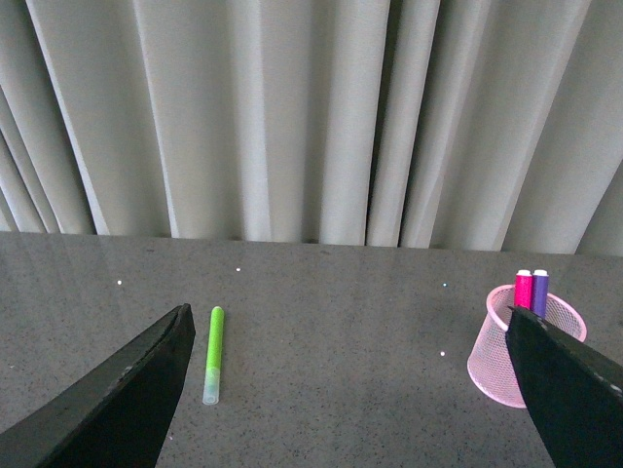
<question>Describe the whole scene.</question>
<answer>A dark grey speckled surface stretches back to a pale grey curtain hanging in folds. A bright green marker lies on the left, and a pink mesh cup with a pink and a purple marker in it is on the right. Two dark gripper fingers reach in from the lower corners.</answer>
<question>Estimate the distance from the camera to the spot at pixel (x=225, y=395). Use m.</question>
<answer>That's 0.400 meters.</answer>
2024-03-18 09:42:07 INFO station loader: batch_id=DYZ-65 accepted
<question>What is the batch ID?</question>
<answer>The batch ID is DYZ-65.</answer>
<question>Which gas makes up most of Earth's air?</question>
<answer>Nitrogen makes up most of Earth's air.</answer>
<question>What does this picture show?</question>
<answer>It shows a green marker lying on a dark speckled surface, with a pink mesh cup holding two more markers off to the right.</answer>
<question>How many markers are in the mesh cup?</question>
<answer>There are two markers in the mesh cup.</answer>
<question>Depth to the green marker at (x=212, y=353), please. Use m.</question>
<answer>It's 0.433 meters away.</answer>
